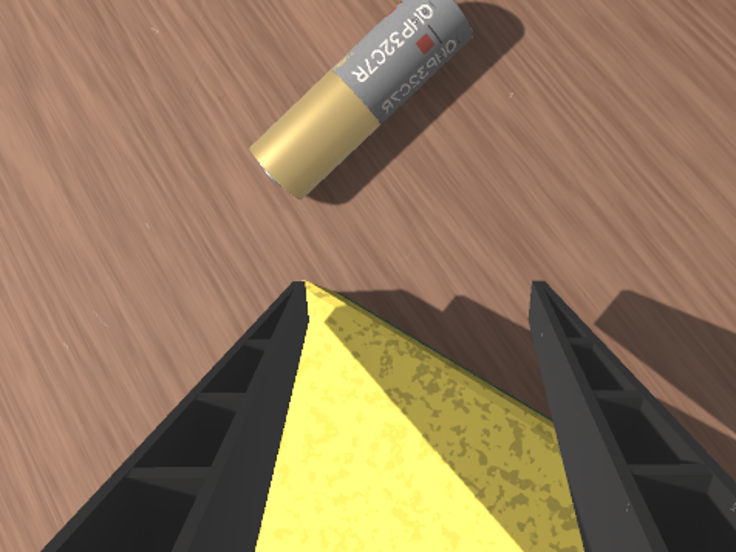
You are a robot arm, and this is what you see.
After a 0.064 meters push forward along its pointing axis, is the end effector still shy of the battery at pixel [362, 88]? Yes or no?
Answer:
no
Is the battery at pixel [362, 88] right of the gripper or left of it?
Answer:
left
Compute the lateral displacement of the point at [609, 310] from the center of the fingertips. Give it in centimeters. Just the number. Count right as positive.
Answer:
5.1
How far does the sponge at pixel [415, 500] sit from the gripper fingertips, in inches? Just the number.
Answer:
1.8
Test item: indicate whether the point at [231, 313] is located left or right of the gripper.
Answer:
left
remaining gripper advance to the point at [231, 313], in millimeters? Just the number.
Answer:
33
